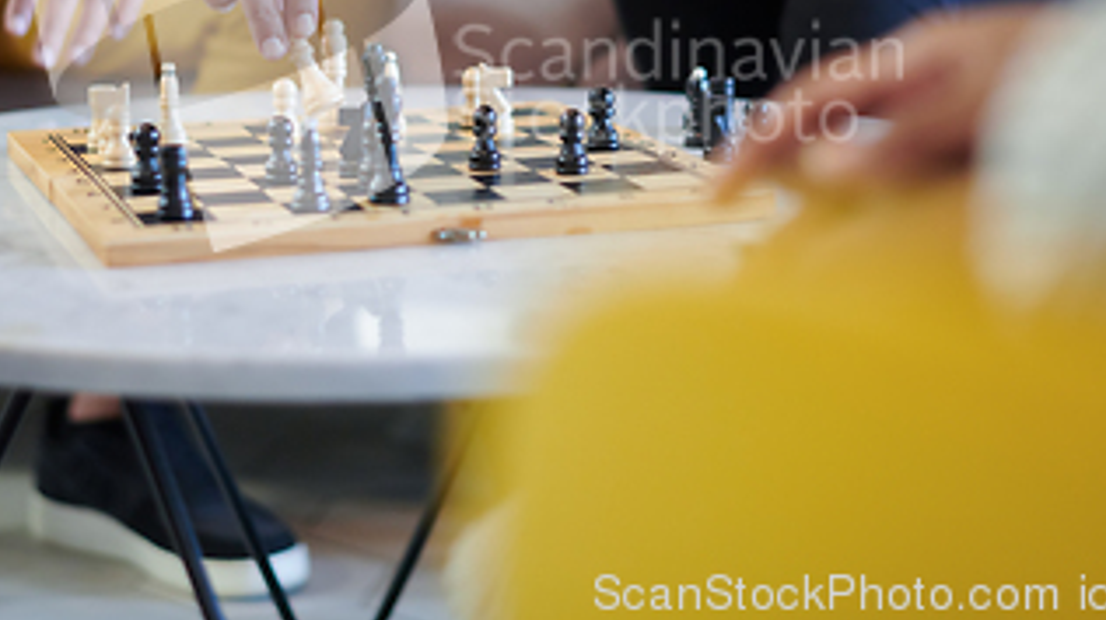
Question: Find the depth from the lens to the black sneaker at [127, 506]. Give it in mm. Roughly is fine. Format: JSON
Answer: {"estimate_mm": 1807}

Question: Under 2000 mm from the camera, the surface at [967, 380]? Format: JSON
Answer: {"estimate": true}

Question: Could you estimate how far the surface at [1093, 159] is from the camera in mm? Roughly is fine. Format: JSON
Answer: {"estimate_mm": 961}

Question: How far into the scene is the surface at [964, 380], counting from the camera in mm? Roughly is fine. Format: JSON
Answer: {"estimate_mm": 948}

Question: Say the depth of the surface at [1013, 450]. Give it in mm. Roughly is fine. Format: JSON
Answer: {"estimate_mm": 951}

